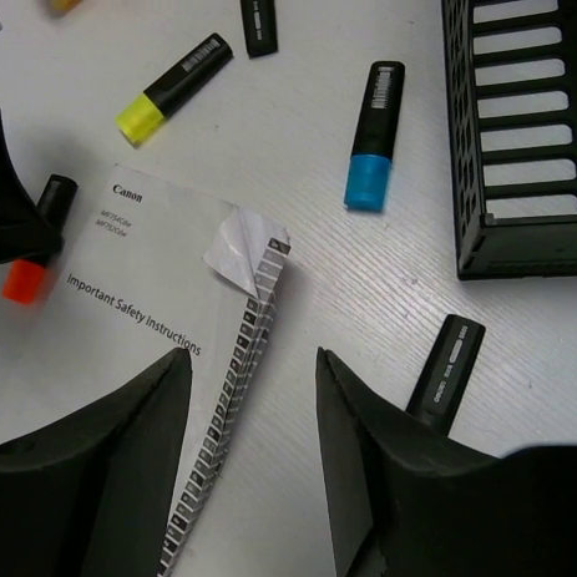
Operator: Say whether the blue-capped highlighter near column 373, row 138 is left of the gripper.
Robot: no
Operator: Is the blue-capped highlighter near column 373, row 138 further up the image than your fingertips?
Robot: yes
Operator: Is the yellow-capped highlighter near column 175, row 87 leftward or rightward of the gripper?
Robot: left
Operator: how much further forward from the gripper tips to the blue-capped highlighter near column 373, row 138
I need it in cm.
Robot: 20.7 cm
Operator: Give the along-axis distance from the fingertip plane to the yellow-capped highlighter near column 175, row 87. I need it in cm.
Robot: 28.0 cm
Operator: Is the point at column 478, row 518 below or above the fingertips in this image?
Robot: below
